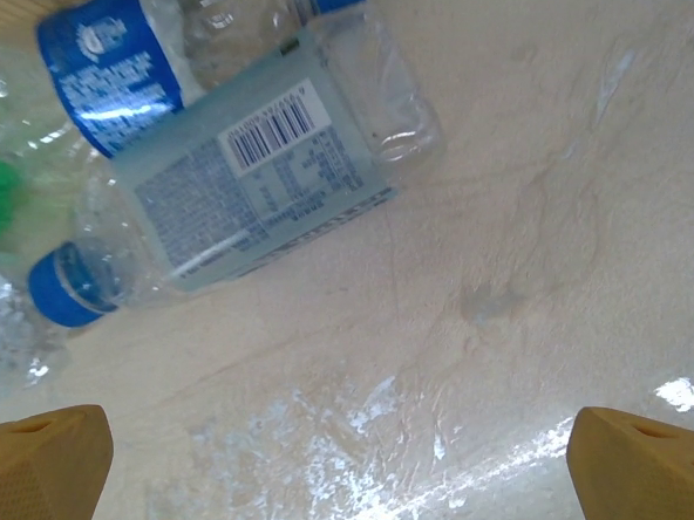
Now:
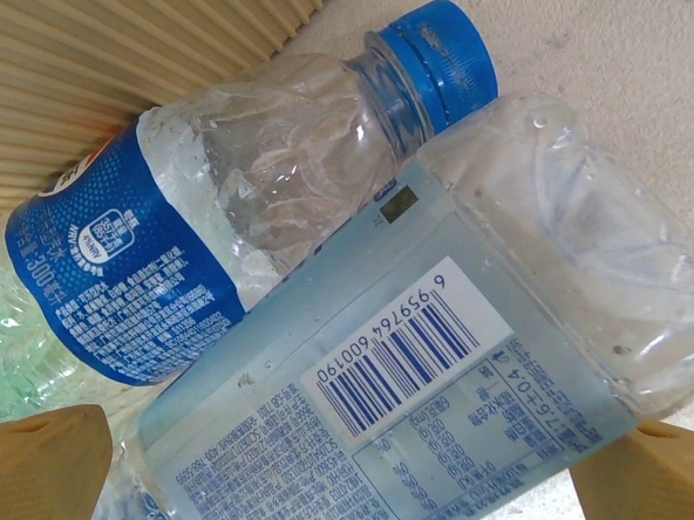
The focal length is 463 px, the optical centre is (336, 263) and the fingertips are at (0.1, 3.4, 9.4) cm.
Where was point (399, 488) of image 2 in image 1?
[260, 199]
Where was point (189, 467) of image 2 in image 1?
[143, 184]
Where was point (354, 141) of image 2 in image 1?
[268, 6]
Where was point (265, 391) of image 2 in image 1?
[197, 141]
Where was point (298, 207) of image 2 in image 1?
[231, 47]
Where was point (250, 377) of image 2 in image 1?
[187, 131]
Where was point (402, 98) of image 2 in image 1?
out of view
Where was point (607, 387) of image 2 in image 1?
[367, 155]
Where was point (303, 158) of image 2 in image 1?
[237, 13]
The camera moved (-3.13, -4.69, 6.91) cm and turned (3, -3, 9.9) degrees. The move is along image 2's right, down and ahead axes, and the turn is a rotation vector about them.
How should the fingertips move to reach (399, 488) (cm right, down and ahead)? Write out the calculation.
Match in image 1: (260, 199)
Lens distortion: small
With the camera's turn undone = (260, 199) rotated by (-3, 3, -9.9) degrees = (277, 236)
Parallax in y = 236 - 488 = -252 px
Pixels from centre = 236 - 263 = -27 px
Depth = (focal length * move down - pixels from centre * move ahead) / parallax = (463 * (-4.69) - (-27) * 6.91) / (-252) = (-2171.47 - (-186.57)) / (-252) = -1984.9 / (-252) = 7.9 cm
Right of the camera = (x - centre x) * depth / focal length = (399 - 336) * 7.9 / 463 = 1.1 cm
Down from the camera = (y - centre y) * depth / focal length = (488 - 263) * 7.9 / 463 = 3.8 cm
From the fingertips = (right, down, depth) - fingertips = (1.1, 3.8, 7.9) - (0.1, 3.4, 9.4) = (1.0, 0.4, -1.5) cm
Would the fingertips close on that exact spot? yes
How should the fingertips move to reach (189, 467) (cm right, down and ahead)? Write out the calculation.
Match in image 1: (143, 184)
Lens distortion: small
With the camera's turn undone = (143, 184) rotated by (-3, 3, -9.9) degrees = (163, 241)
Parallax in y = 241 - 467 = -226 px
Pixels from centre = 241 - 263 = -22 px
Depth = (focal length * move down - pixels from centre * move ahead) / parallax = (463 * (-4.69) - (-22) * 6.91) / (-226) = (-2171.47 - (-152.02)) / (-226) = -2019.45 / (-226) = 8.9 cm
Right of the camera = (x - centre x) * depth / focal length = (189 - 336) * 8.9 / 463 = -2.8 cm
Down from the camera = (y - centre y) * depth / focal length = (467 - 263) * 8.9 / 463 = 3.9 cm
From the fingertips = (right, down, depth) - fingertips = (-2.8, 3.9, 8.9) - (0.1, 3.4, 9.4) = (-2.9, 0.5, -0.5) cm
Would the fingertips close on that exact spot? maybe
